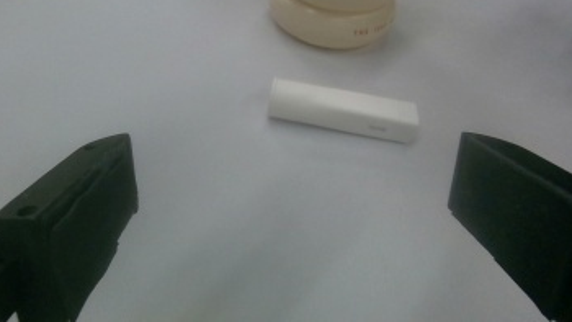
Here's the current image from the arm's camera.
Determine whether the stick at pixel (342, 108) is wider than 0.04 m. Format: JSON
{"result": false}
